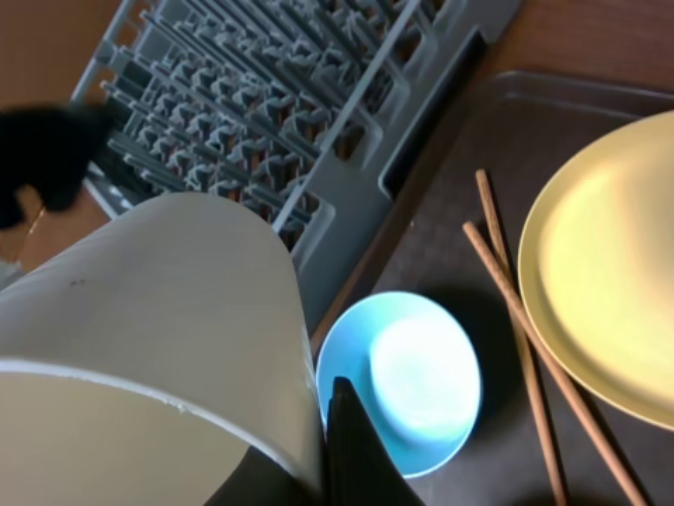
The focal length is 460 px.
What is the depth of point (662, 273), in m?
0.270
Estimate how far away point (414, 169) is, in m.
0.386
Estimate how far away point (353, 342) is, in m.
0.353
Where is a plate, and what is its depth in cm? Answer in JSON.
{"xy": [642, 250], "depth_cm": 27.8}
